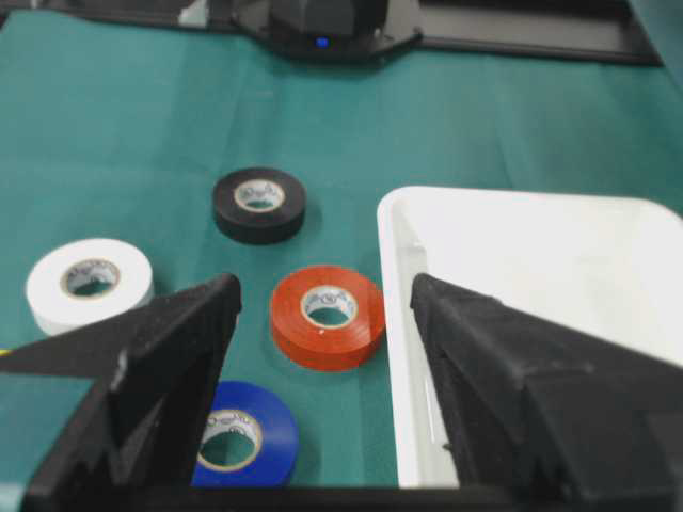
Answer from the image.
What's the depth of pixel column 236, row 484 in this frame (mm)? 350 millimeters
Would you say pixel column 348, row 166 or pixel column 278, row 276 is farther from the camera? pixel column 348, row 166
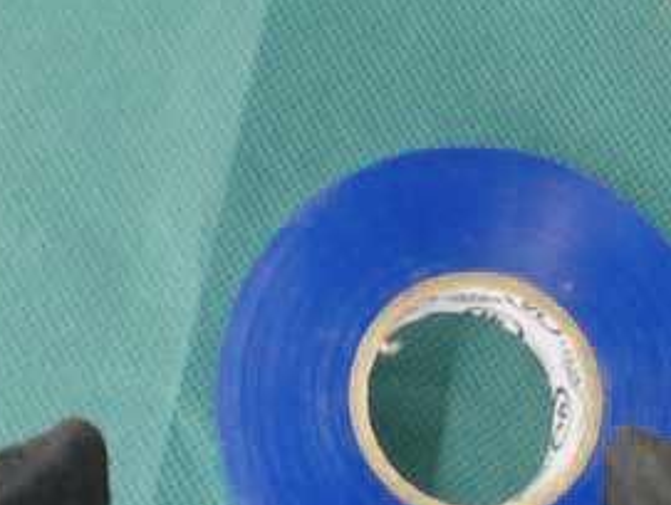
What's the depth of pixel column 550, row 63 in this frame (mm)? 262 millimeters
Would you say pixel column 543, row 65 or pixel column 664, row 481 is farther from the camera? pixel column 543, row 65
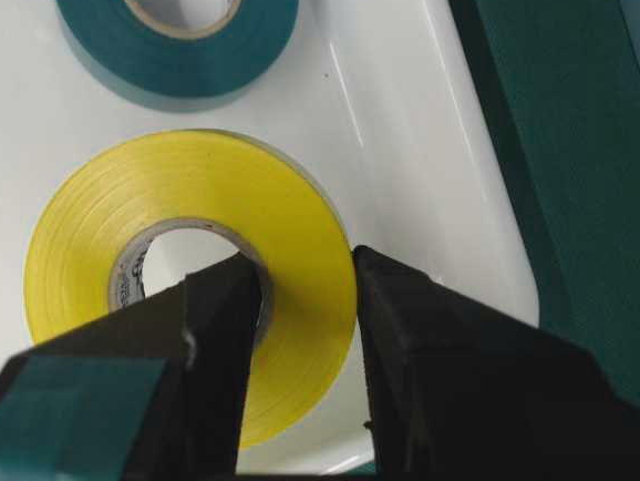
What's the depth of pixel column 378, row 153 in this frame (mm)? 247 millimeters
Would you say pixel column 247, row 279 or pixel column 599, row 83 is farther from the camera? pixel column 599, row 83
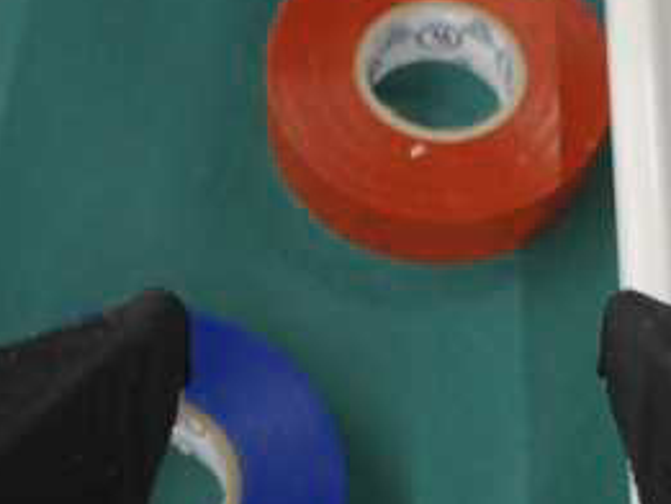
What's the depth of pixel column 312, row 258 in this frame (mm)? 353 millimeters
